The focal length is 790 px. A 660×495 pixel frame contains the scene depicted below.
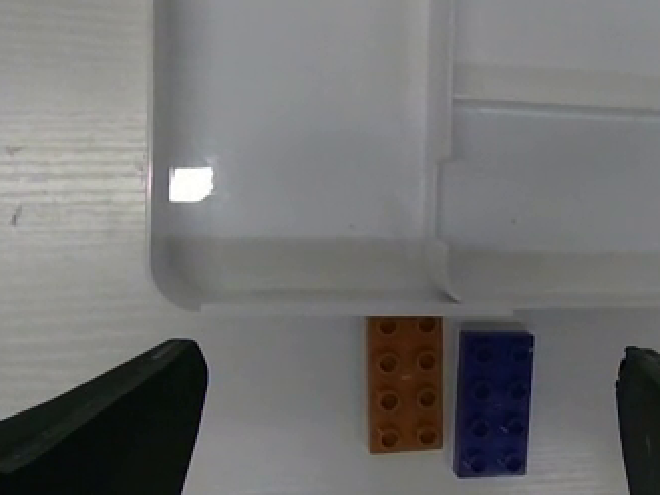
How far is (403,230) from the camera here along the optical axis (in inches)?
13.02

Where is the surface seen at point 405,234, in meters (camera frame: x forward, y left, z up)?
(0.331, -0.032, 0.005)

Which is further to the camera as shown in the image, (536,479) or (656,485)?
(536,479)

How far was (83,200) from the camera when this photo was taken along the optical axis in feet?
1.05

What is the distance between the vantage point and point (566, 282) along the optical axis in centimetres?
33.8

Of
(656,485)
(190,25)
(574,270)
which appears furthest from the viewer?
(574,270)

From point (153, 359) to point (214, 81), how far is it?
20.4 cm

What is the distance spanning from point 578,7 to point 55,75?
212 millimetres

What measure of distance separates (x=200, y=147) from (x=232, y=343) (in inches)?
3.13

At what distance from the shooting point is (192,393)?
0.14 metres

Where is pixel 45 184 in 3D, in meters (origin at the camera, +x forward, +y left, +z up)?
(0.317, 0.107, 0.024)

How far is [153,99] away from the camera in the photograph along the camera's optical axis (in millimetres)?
308

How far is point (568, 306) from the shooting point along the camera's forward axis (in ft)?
1.10

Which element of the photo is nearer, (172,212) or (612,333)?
(172,212)

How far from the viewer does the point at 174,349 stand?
14.3cm

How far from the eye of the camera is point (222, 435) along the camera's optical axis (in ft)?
1.09

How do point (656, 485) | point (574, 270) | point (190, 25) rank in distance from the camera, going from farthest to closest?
point (574, 270), point (190, 25), point (656, 485)

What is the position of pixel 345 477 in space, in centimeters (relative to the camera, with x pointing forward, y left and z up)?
(33.9, -0.7, -9.9)

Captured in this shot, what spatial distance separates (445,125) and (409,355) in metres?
0.10

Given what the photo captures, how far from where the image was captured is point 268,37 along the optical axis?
1.049 ft

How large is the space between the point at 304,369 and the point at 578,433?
0.13m

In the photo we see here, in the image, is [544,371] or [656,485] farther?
[544,371]

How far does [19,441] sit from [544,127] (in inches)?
10.87
